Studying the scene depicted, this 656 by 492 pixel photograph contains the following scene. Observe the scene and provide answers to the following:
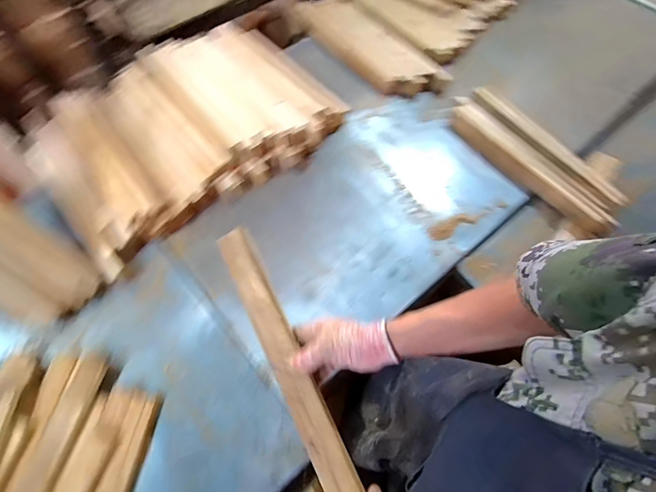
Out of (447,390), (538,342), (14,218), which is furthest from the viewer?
(14,218)

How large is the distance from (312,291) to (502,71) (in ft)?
3.212

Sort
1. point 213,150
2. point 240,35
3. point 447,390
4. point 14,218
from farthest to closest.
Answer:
1. point 240,35
2. point 213,150
3. point 14,218
4. point 447,390

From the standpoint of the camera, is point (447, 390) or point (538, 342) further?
point (447, 390)

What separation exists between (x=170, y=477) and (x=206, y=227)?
556 millimetres

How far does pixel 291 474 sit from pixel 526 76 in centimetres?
130.2

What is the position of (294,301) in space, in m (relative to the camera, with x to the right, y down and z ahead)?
(-0.082, 0.132, 0.800)

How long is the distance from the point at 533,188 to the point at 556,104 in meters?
0.390

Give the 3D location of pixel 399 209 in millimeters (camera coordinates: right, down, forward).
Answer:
(184, -94, 895)

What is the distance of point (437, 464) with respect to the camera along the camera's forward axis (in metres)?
0.355

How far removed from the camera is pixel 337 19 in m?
1.130

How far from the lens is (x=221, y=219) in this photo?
90.6cm

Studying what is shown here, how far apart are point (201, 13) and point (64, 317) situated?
1.430 meters

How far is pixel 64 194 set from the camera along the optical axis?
2.665 feet

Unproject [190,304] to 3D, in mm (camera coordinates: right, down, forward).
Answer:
(-324, 138, 784)

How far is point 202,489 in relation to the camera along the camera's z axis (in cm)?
62.1

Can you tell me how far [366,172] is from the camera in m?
0.954

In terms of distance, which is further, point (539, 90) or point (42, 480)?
point (539, 90)

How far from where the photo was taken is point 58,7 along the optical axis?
1.236 metres

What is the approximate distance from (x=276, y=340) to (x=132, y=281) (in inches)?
19.48

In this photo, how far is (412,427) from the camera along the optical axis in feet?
1.746

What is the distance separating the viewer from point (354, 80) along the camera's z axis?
1.091 meters

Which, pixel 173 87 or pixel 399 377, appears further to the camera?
pixel 173 87
